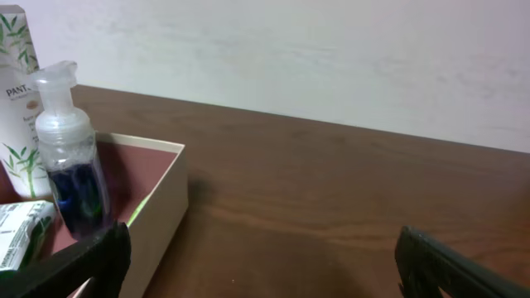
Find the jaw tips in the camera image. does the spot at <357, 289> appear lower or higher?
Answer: Lower.
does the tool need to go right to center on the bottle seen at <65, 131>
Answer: nope
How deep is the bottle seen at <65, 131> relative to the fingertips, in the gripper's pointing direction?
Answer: Roughly 5.7 inches.
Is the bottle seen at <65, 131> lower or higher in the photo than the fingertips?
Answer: Higher.
